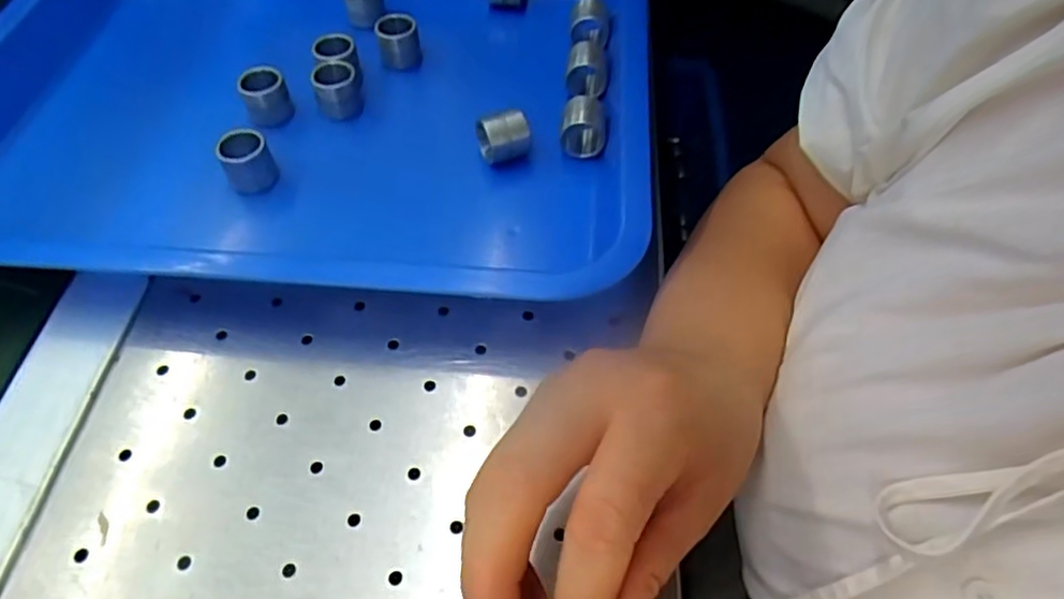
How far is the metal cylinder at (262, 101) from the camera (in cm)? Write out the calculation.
Opposite edges: (253, 67), (277, 127)
True span ≈ 3.7 cm
Span in the image = sqrt((277 - 253)^2 + (127 - 67)^2) = 65 px
Focal length ≈ 680 px
Distance = focal length * true span / span in the image = 680 * 3.7 / 65 = 38.7 cm
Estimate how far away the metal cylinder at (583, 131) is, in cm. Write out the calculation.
Opposite edges: (583, 95), (583, 159)
True span ≈ 3.5 cm
Span in the image = 159 - 95 = 64 px
Distance = focal length * true span / span in the image = 680 * 3.5 / 64 = 37.2 cm
